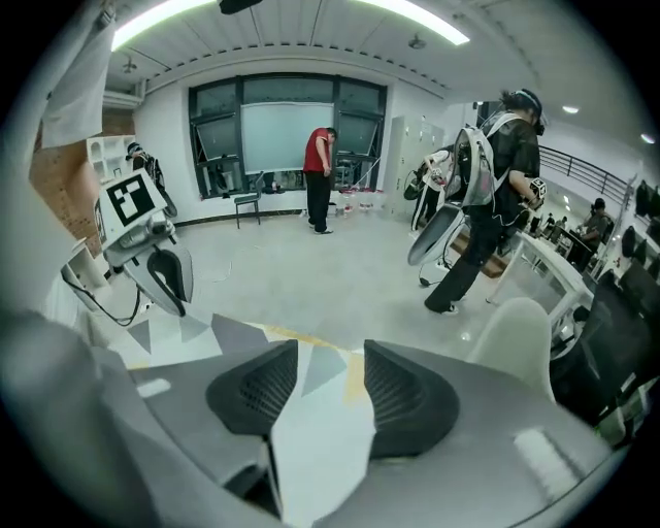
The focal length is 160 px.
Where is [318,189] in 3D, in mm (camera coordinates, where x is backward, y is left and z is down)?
(-1718, 142, -863)

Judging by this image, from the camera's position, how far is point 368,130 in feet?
7.852

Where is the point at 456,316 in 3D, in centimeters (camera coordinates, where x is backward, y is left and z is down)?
(-104.8, -104.1, 43.8)

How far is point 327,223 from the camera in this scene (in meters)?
2.401

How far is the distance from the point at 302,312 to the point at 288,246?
0.942 meters

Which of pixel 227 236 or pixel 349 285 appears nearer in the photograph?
pixel 349 285

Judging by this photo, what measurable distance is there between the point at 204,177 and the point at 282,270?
2.651 m

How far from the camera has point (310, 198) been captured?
6.072 feet

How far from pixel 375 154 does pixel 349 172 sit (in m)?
0.647

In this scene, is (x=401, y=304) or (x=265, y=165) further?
(x=265, y=165)

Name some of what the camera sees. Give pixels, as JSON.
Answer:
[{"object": "white chair", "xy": [515, 330]}]

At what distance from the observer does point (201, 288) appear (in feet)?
3.850

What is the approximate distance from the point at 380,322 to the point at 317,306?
466 mm

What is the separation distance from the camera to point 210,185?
92.31 inches

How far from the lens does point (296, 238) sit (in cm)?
195.7

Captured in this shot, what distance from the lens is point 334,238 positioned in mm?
1997

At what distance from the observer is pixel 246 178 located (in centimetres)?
244.6

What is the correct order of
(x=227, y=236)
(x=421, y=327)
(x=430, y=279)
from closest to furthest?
(x=421, y=327), (x=430, y=279), (x=227, y=236)
